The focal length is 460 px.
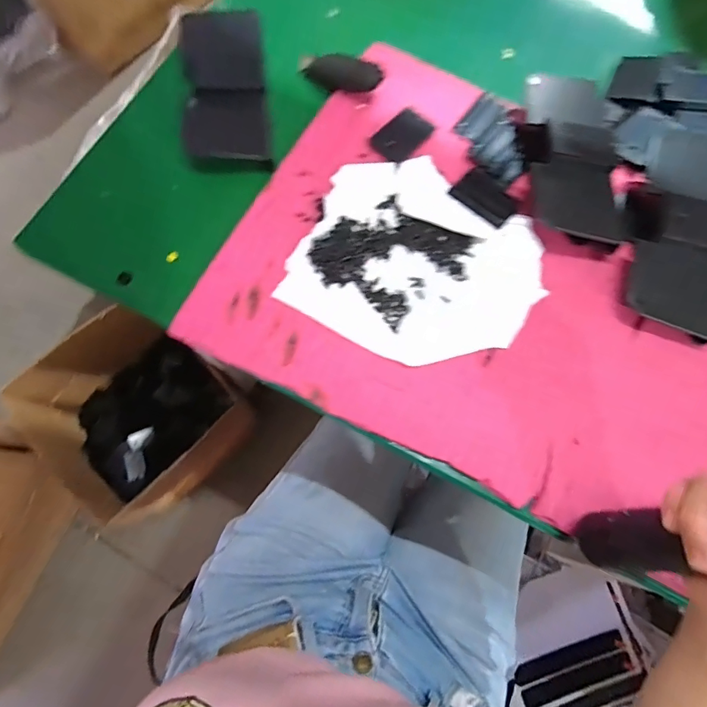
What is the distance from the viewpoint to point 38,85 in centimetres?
135.6

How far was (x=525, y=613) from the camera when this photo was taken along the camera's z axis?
901mm

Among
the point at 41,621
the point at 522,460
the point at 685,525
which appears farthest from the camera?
the point at 41,621

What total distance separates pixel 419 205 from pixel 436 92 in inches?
4.83

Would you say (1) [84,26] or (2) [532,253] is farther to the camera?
(1) [84,26]

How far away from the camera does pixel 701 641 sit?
243 millimetres

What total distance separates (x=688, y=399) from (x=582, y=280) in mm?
118

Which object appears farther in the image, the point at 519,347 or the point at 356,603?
the point at 356,603

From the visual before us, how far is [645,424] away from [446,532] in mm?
278

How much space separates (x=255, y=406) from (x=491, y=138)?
30.89 inches

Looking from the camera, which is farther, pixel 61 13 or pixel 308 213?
pixel 61 13

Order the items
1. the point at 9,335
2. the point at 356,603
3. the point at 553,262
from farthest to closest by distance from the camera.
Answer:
the point at 9,335 > the point at 356,603 > the point at 553,262

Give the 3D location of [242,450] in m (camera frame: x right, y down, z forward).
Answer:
(-0.256, 0.223, 1.050)

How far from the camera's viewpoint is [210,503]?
1.07 metres

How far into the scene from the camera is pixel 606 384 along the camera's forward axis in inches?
13.60

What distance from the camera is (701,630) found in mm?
244

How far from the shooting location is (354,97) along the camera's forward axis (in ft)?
1.33

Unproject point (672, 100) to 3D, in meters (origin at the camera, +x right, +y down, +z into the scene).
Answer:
(0.286, -0.227, 0.409)

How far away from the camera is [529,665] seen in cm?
84.9

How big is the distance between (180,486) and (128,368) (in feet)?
1.07

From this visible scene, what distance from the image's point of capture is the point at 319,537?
512 millimetres

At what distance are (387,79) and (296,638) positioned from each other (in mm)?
500

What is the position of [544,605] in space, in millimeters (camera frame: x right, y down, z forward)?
(377, 496, 897)
